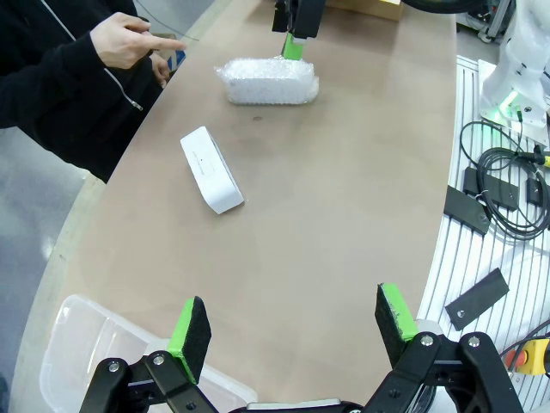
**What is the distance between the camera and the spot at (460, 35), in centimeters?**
Around 172.1 centimeters.

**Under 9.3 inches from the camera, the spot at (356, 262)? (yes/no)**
No.

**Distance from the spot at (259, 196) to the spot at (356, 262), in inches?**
Around 7.3 inches.

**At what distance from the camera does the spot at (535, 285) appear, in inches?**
Around 20.0 inches.

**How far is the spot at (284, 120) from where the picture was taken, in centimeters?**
Around 54.8 centimeters.

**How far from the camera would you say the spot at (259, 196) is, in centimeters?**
Around 50.4 centimeters.

